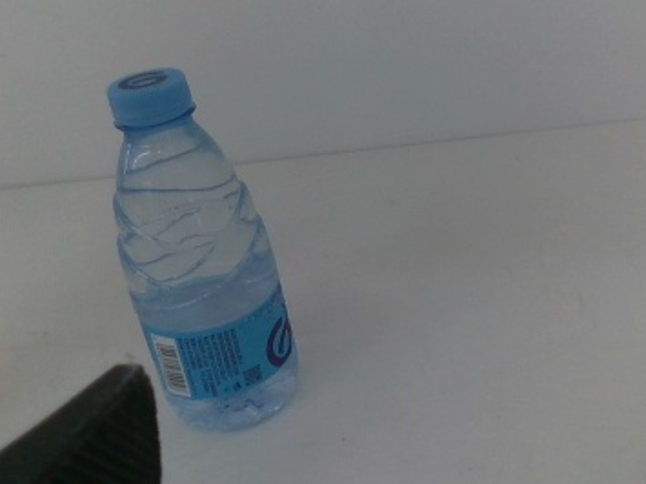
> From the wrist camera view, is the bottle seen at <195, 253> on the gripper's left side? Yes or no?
Yes
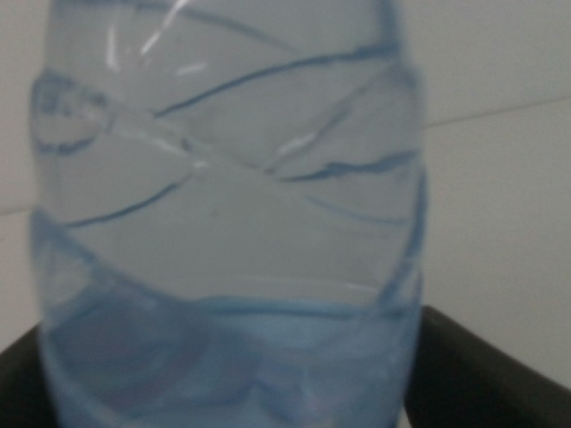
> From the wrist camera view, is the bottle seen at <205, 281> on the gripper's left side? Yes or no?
Yes
